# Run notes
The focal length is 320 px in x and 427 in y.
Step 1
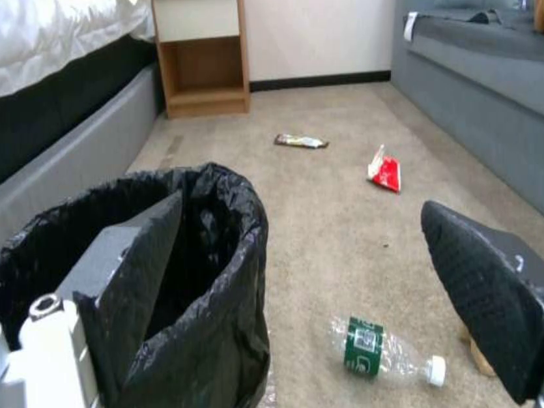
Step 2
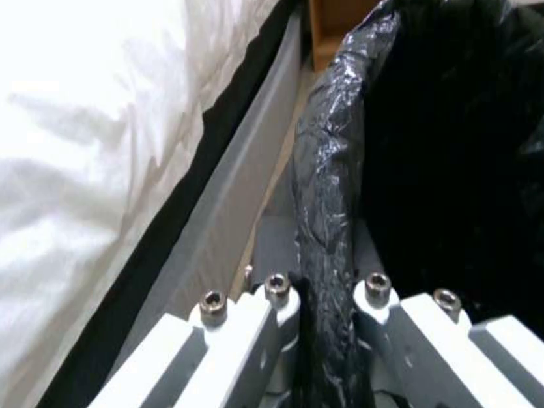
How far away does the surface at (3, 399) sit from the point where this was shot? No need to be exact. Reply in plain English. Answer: The surface at (3, 399) lies at roughly 11 in from the camera.
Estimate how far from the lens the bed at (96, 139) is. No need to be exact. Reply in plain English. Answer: From the lens, the bed at (96, 139) is about 14 in away.
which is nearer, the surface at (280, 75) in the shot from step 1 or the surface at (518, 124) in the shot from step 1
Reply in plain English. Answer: Checking the surface at (280, 75) in the shot from step 1 against the surface at (518, 124) in the shot from step 1, the one with less depth is the surface at (518, 124) in the shot from step 1.
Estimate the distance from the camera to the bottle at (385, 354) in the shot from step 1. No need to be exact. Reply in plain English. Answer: The bottle at (385, 354) in the shot from step 1 lies at roughly 21 in from the camera.
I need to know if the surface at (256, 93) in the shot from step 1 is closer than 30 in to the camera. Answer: no
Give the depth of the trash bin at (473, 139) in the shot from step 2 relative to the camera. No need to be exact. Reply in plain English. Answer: From where the picture was taken, the trash bin at (473, 139) in the shot from step 2 is about 7 in away.
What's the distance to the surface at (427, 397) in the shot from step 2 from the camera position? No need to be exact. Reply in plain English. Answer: The range from the camera to the surface at (427, 397) in the shot from step 2 is 3 in.
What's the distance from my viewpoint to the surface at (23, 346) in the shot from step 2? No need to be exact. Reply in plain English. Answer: The surface at (23, 346) in the shot from step 2 has a depth from the camera of 11 in.
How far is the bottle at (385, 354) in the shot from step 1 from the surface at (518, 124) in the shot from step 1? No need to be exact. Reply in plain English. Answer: The distance from the bottle at (385, 354) in the shot from step 1 to the surface at (518, 124) in the shot from step 1 is 26 in.
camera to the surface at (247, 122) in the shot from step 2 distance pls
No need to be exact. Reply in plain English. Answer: The surface at (247, 122) in the shot from step 2 has a depth from the camera of 34 in.
